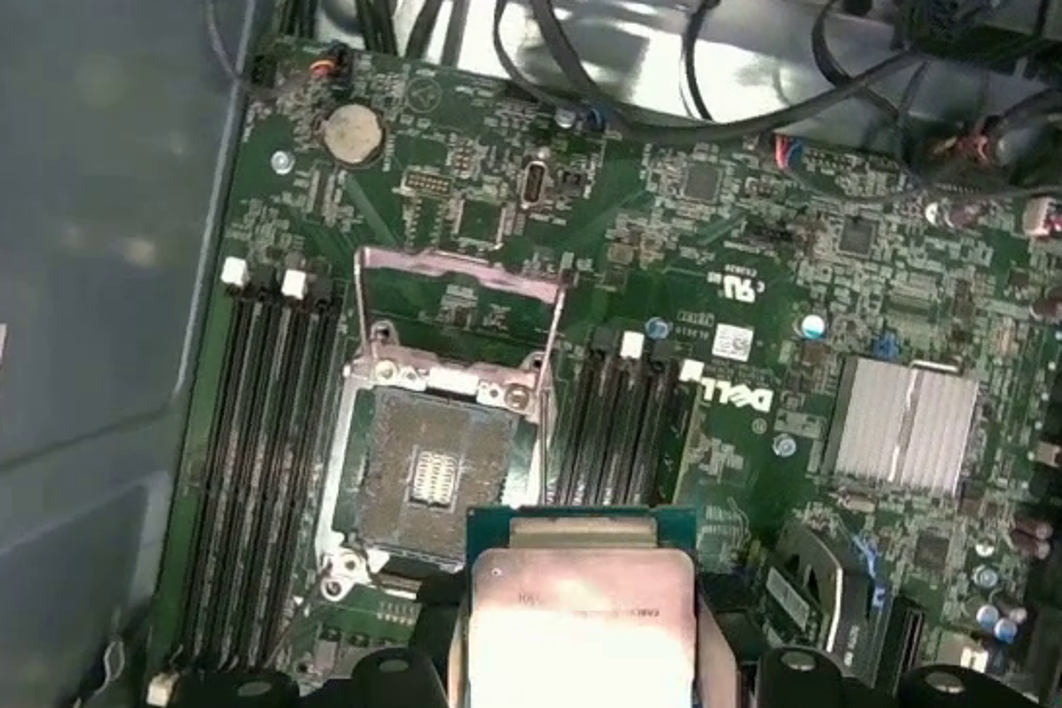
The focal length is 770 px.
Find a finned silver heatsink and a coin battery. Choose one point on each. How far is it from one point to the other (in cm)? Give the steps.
Finned silver heatsink: pixel (909, 423), depth ≈ 26.7 cm
Coin battery: pixel (351, 129), depth ≈ 26.5 cm
Difference across the image ≈ 21.9 cm
Depth difference = 26.7 − 26.5 = 0.2 cm
Distance = √(difference across the image² + depth difference²) = √(21.9² + 0.2²) = 21.9 cm
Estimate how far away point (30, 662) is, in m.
0.214
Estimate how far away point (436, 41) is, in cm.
28.5
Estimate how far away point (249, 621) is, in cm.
27.7
